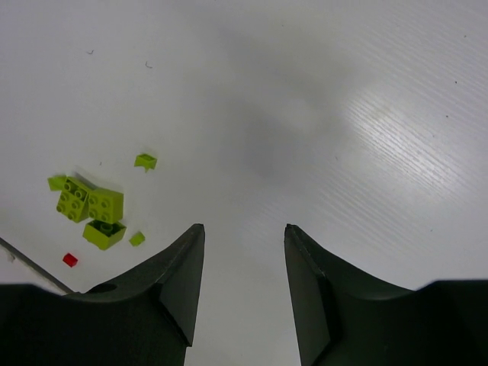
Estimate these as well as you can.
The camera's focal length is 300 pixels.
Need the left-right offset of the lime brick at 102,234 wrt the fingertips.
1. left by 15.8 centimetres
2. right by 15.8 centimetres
1.
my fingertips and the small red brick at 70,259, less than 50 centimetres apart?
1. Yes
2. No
1.
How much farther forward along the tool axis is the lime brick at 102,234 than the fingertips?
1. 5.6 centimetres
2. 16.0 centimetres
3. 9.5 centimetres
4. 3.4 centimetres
3.
